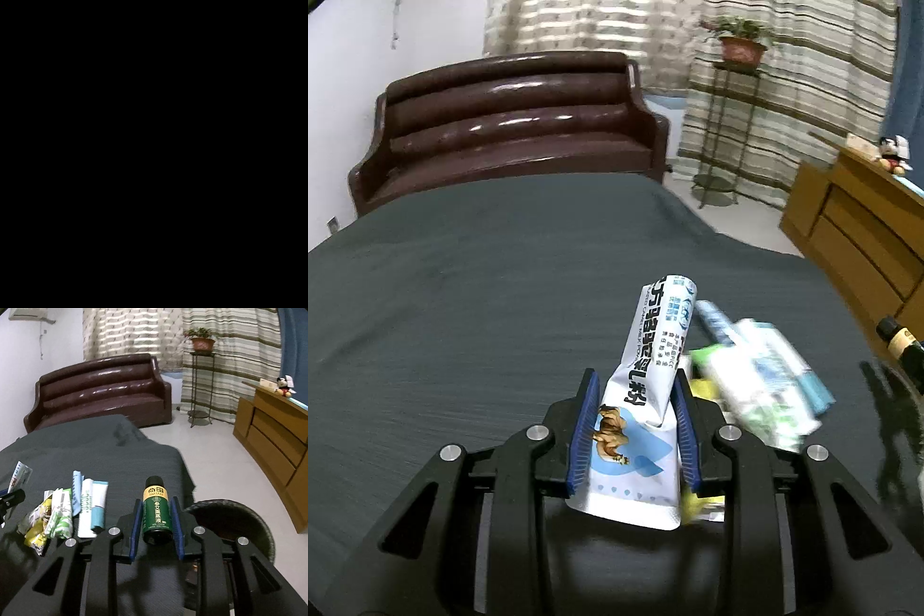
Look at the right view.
1. Would point (713, 83) be farther from the viewpoint than the grey-cloth-covered table at (446, 331)? (yes/no)
yes
2. What is the true 3D distance from the grey-cloth-covered table at (446, 331) to point (514, 306)? In inches, please.
2.3 inches
3. How much distance separates the camera from point (514, 306)? In inches, please.
8.6 inches
4. quick check: point (797, 179) or point (826, 171) closer to cam?
point (826, 171)
